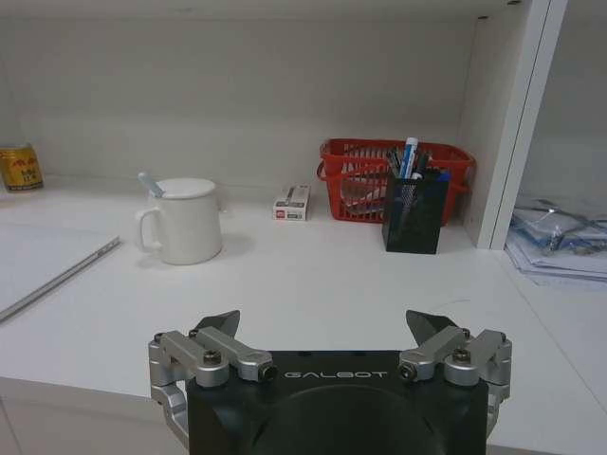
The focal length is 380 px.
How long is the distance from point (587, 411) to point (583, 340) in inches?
3.98

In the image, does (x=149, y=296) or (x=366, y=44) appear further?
(x=366, y=44)

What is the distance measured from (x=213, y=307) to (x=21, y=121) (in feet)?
2.556

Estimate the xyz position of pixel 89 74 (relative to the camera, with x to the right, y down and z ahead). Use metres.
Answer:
(-0.456, -0.335, 0.780)

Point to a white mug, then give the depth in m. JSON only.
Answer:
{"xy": [183, 221], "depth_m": 0.470}

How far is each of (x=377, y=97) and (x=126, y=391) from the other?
2.098 ft

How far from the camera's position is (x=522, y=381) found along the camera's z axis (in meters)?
0.317

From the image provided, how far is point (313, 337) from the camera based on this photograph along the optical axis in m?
0.365

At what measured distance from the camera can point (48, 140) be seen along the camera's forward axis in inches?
33.59

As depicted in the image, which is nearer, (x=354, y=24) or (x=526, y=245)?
(x=526, y=245)

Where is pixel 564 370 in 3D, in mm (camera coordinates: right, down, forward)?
(231, 123, 332)

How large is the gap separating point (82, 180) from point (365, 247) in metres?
0.679

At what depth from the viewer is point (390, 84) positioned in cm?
70.8

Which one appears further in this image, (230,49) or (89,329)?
(230,49)

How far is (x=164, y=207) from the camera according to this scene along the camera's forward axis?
46.2 cm

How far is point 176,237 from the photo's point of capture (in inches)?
18.75

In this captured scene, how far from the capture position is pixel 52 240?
0.521 metres

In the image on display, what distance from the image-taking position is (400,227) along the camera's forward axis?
20.87 inches
